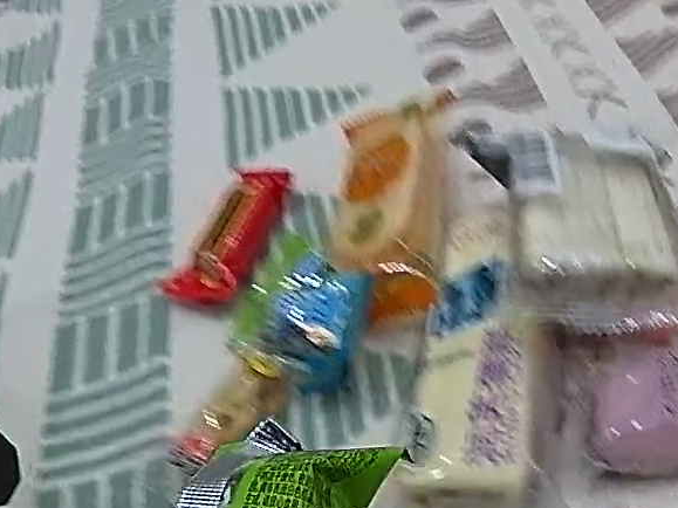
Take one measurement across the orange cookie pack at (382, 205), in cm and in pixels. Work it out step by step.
Physical size ≈ 3.9 cm
Opposite edges: (343, 202), (444, 211)
Apparent size = √((444 − 343)² + (211 − 202)²) = 101 px
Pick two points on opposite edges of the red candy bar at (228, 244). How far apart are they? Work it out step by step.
Physical size ≈ 7.0 cm
Opposite edges: (188, 302), (282, 169)
Apparent size = √((282 − 188)² + (302 − 169)²) = 163 px
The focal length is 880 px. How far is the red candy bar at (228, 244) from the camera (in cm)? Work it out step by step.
Distance from the camera = focal length × physical size ÷ apparent size = 880 × 7.0 ÷ 163 = 37.8 cm
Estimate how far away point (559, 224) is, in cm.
24.9
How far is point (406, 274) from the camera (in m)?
0.298
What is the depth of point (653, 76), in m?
0.347
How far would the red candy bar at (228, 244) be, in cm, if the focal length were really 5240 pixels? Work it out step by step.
Distance from the camera = focal length × physical size ÷ apparent size = 5240 × 7.0 ÷ 163 = 225.0 cm
